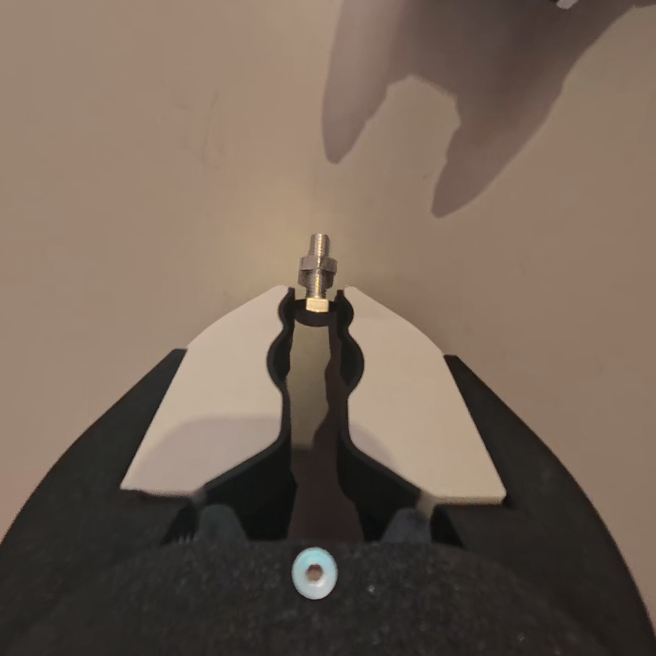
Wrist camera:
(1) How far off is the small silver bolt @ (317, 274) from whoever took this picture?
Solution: approximately 137 mm
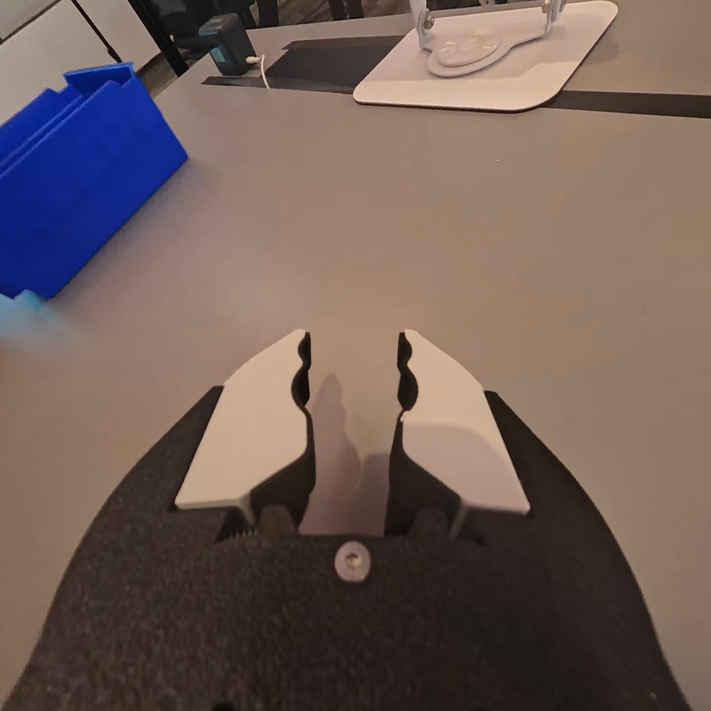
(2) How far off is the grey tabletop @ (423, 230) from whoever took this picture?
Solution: approximately 236 mm
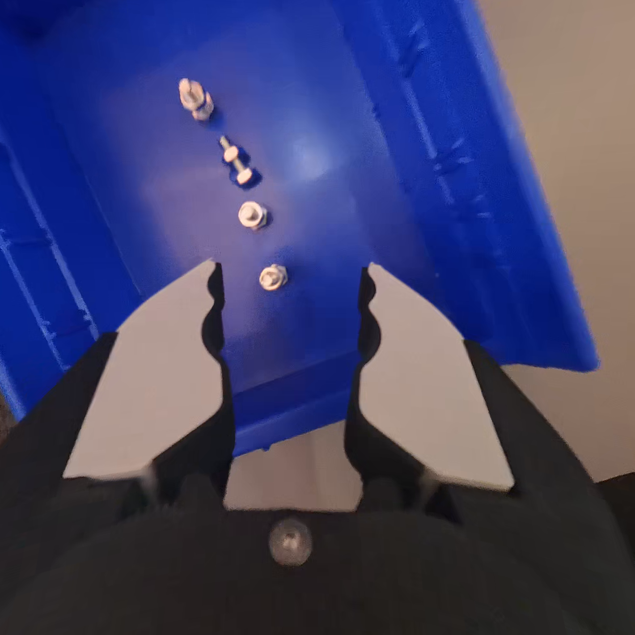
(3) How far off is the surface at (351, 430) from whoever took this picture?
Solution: approximately 77 mm
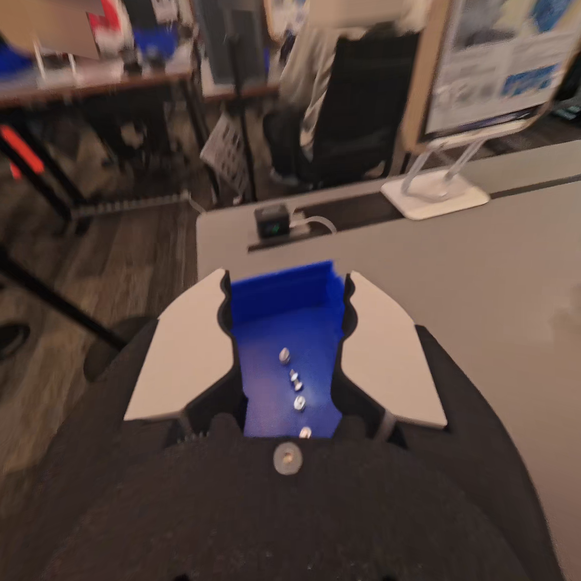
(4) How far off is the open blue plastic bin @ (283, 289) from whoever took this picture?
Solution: approximately 403 mm
